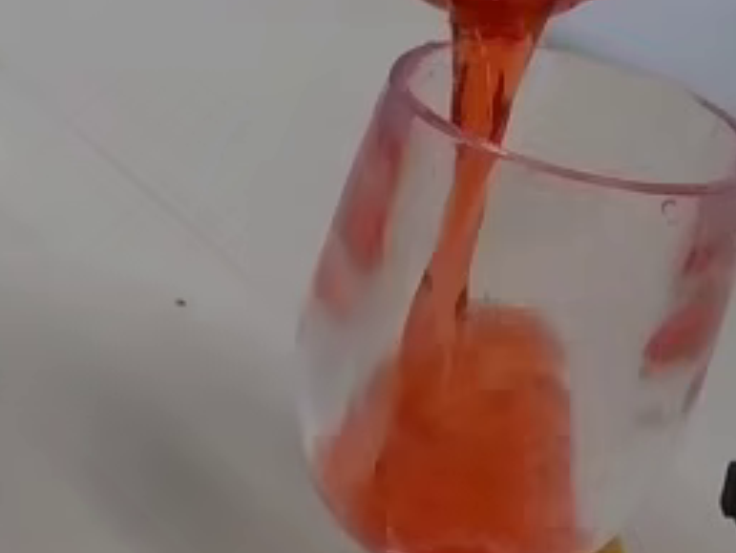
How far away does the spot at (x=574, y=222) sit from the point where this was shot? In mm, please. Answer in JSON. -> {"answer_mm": 170}
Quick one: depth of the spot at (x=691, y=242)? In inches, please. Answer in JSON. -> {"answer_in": 7.0}
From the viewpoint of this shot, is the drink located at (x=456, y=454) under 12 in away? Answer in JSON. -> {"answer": true}
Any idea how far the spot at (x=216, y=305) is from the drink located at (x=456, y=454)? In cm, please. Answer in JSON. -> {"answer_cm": 25.1}
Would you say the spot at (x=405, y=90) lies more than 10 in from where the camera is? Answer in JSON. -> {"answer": false}
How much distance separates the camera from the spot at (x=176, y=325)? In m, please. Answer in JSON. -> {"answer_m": 0.412}
